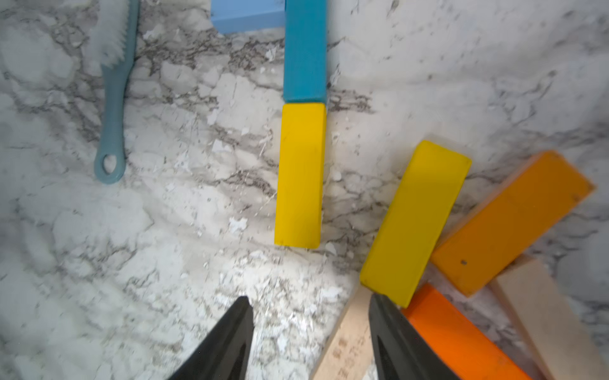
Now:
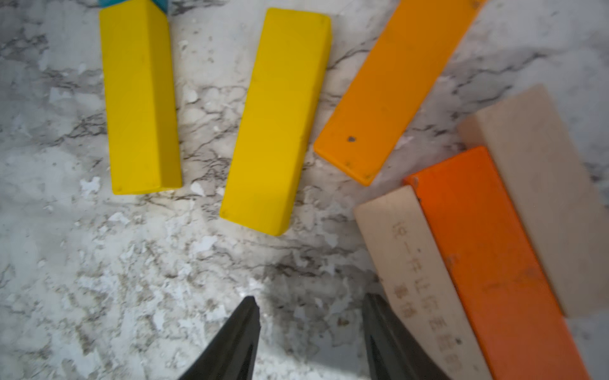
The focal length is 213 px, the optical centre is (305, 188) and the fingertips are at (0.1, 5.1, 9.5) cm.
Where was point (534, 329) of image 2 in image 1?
out of view
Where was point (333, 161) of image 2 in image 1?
[446, 272]
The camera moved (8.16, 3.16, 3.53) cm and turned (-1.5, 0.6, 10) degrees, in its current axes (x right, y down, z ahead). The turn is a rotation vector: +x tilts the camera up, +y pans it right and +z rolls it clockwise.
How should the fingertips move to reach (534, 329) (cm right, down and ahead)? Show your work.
Match in image 1: out of view, so can't triangulate
Depth by eye ≈ 7.5 cm
Right of the camera ≈ 8.1 cm
Down from the camera ≈ 4.7 cm
From the fingertips = (right, down, depth) − fingertips = (8.1, 4.7, 7.5) − (0.1, 5.1, 9.5) = (8.0, -0.4, -2.0) cm
Between the fingers? no
